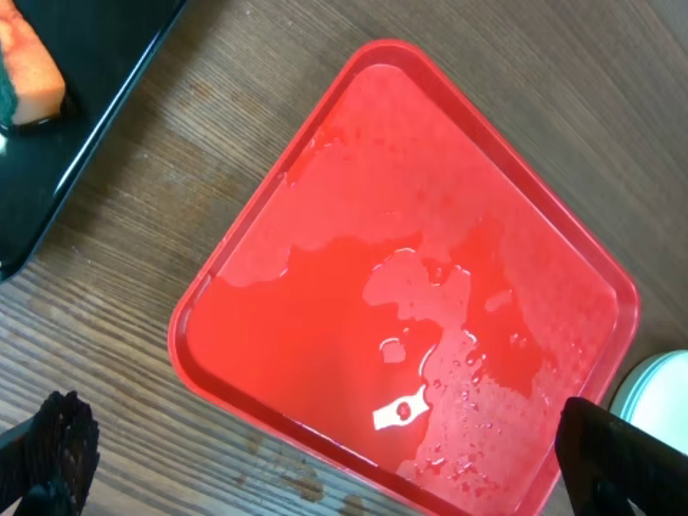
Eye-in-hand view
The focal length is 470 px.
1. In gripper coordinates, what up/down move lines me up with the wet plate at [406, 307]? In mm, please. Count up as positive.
-132
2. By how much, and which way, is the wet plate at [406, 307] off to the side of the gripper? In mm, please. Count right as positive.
66
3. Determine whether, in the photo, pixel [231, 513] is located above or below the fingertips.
below
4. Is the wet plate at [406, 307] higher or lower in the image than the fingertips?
higher
